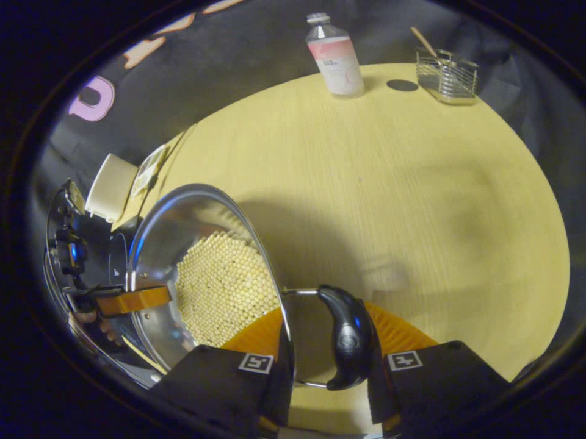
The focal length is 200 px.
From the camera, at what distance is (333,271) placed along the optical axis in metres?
0.17

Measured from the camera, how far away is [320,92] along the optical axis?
0.29 metres

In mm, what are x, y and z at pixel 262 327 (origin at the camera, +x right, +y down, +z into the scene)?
(-22, 74, 102)

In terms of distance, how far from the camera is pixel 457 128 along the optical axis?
160mm

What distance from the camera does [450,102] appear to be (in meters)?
0.16

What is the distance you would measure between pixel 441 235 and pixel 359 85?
0.27m

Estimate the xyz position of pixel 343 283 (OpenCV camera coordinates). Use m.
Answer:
(0.044, 0.065, 0.163)

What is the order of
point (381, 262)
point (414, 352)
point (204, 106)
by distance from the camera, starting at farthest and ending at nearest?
1. point (204, 106)
2. point (381, 262)
3. point (414, 352)

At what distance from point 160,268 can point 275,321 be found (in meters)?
0.24

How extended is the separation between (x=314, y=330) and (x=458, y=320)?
136mm

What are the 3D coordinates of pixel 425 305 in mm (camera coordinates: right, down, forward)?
(110, 85, 124)

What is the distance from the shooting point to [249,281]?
202 mm

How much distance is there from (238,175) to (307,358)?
0.898ft

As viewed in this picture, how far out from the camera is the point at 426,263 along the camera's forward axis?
5.39 inches

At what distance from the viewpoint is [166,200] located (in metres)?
0.20

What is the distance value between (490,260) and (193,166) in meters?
0.48

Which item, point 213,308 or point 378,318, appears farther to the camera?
point 213,308

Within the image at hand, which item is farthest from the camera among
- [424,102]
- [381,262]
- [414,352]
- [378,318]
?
[424,102]

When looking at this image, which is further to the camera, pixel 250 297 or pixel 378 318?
pixel 250 297

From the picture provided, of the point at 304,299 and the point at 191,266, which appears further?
the point at 191,266

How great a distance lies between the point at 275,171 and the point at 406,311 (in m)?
0.23

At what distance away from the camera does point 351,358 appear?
0.07 metres

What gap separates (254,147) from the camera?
0.930 feet
